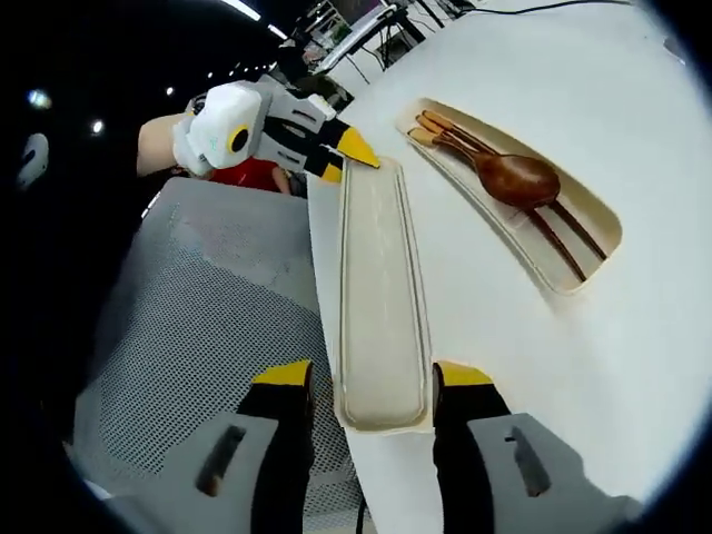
width of the tray at (384,375) in scene	0.053 m
